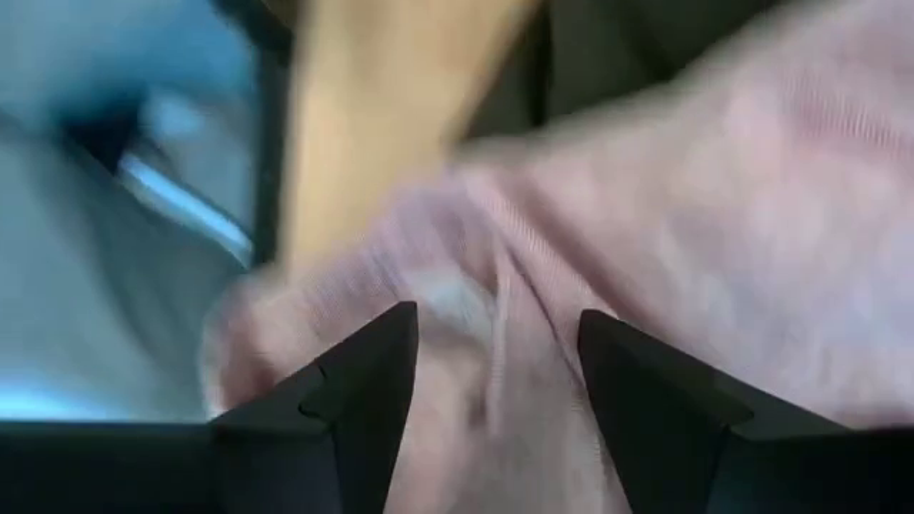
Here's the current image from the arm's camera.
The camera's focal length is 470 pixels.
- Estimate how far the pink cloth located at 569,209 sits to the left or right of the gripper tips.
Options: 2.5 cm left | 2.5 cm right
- 2.5 cm right
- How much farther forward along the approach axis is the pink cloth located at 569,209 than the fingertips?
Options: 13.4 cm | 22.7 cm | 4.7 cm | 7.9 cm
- 4.7 cm
